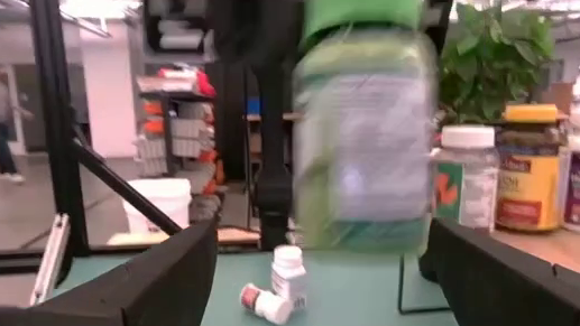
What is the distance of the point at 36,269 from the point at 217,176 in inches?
118.89

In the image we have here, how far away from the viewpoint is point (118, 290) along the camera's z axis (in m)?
0.062

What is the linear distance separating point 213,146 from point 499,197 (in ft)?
9.118

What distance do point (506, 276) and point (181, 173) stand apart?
2.859 m

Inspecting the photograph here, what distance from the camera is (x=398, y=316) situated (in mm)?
487

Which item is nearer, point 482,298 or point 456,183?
point 482,298

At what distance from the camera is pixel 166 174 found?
2623 millimetres

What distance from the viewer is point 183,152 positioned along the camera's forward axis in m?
2.677

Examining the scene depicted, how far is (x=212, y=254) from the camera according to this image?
3.94 inches

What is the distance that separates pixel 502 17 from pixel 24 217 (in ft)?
12.354

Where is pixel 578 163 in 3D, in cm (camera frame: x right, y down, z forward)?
(29.8, 0.0, 37.4)

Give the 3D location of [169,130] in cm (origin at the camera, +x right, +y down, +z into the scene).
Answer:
(-84.9, -22.9, 256.5)

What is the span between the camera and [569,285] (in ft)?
0.211

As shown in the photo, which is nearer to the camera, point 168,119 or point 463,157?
point 463,157

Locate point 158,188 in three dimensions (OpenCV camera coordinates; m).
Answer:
(-0.840, 0.166, 2.311)

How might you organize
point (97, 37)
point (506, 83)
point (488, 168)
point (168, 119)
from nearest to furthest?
point (488, 168) → point (506, 83) → point (168, 119) → point (97, 37)

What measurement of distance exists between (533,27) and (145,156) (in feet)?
8.224

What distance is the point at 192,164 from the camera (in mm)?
2945

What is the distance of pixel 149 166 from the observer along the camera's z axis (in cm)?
259.0

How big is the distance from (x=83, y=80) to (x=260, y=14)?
5.271 meters

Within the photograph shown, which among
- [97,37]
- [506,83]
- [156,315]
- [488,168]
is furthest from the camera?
[97,37]

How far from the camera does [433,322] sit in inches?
18.60

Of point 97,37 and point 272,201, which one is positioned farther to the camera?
point 97,37
